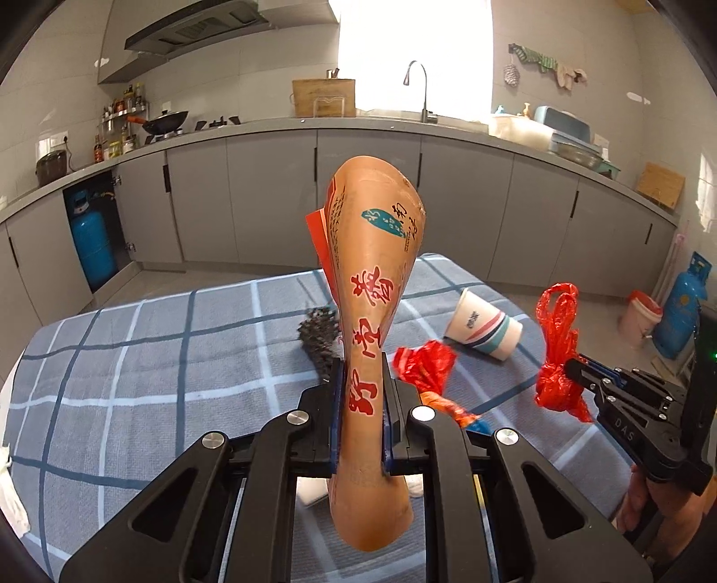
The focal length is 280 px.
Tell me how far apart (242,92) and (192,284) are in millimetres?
1249

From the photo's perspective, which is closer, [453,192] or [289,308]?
[289,308]

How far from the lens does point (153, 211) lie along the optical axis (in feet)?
3.93

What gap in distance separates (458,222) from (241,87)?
61.32 inches

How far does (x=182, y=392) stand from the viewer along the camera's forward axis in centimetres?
24.7

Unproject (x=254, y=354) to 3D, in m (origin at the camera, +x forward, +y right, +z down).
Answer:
(0.300, -0.116, 0.069)

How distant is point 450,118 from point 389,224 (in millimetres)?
1679

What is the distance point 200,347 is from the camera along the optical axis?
0.999 ft

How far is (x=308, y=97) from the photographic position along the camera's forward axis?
124.1 centimetres

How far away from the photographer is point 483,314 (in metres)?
0.29

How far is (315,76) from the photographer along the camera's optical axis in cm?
125.4

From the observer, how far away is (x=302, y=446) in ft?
0.22

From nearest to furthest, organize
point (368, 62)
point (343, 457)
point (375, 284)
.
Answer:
point (343, 457)
point (375, 284)
point (368, 62)

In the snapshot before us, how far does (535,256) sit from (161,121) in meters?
2.21

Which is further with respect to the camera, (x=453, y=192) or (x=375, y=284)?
(x=453, y=192)

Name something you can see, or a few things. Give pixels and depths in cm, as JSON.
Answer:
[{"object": "crumpled red plastic bag", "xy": [558, 345], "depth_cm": 20.2}, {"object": "checked tablecloth", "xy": [135, 359], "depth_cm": 27.1}, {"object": "tall orange snack packet", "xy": [372, 250], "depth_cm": 10.5}]

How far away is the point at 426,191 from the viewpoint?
3.582 feet

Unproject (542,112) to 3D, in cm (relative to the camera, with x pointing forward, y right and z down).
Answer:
(106.2, 108.8, -105.5)
